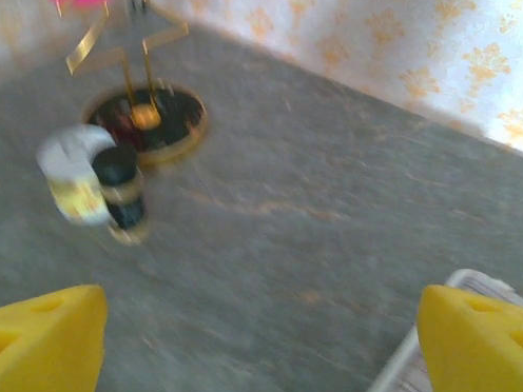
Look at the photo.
[INFO] lateral move to align with the white slotted tray near <402, 385>: right by 96 mm
[INFO] the white slotted tray near <402, 385> forward distance from tips along the approach axis: 114 mm
